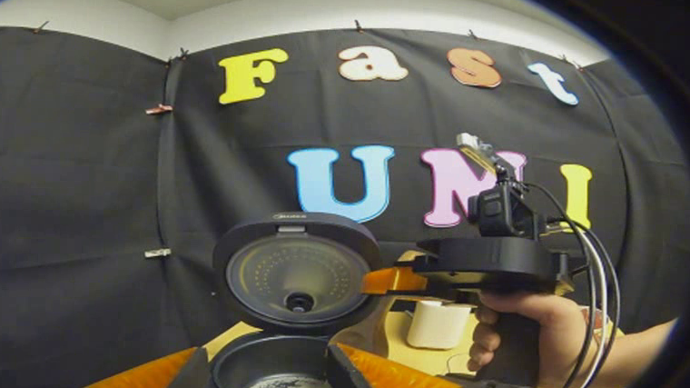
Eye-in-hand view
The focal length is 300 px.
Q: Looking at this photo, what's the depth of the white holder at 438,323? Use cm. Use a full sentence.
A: From where the picture was taken, the white holder at 438,323 is about 59.4 centimeters away.
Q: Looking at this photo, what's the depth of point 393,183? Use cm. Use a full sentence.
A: From where the picture was taken, point 393,183 is about 93.8 centimeters away.
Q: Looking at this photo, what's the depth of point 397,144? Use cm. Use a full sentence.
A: From where the picture was taken, point 397,144 is about 94.2 centimeters away.
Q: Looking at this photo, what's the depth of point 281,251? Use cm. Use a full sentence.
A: From where the picture was taken, point 281,251 is about 37.1 centimeters away.
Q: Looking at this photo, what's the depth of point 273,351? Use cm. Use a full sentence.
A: From where the picture was taken, point 273,351 is about 41.2 centimeters away.
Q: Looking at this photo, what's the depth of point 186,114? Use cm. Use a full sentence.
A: From where the picture was taken, point 186,114 is about 97.6 centimeters away.
